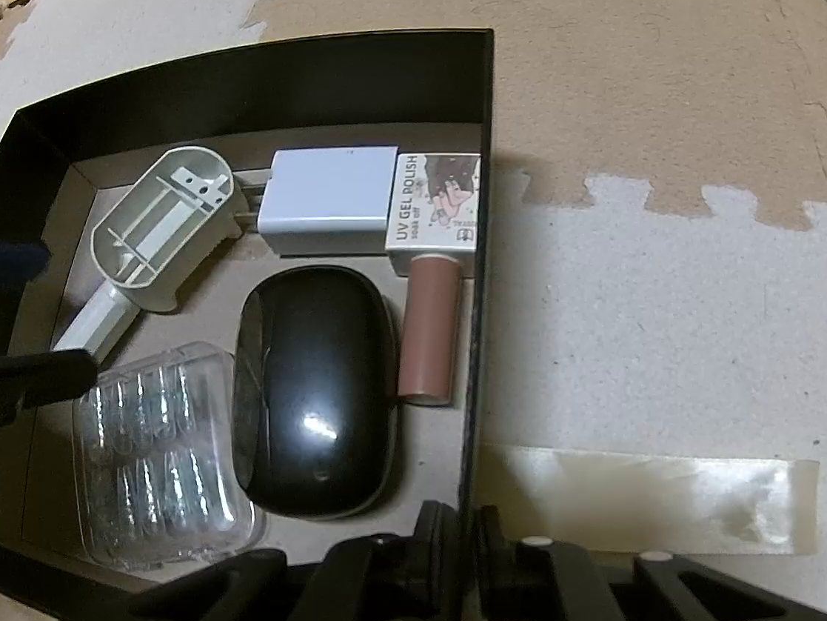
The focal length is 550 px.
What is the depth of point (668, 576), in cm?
7.7
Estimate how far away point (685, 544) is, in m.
0.158
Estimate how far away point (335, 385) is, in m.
0.150
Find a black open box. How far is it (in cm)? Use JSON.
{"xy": [271, 81], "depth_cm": 15.8}
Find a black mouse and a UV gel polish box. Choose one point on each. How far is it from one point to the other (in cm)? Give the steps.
Black mouse: at (315, 392), depth ~ 14.9 cm
UV gel polish box: at (437, 207), depth ~ 17.0 cm
Offset across the image ~ 6.7 cm
Depth offset = 17.0 - 14.9 = 2.1 cm
Total distance = sqrt(offset across the image**2 + depth offset**2) = sqrt(6.7**2 + 2.1**2) = 7.0 cm
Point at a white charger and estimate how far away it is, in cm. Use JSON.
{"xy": [330, 203], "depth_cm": 17.1}
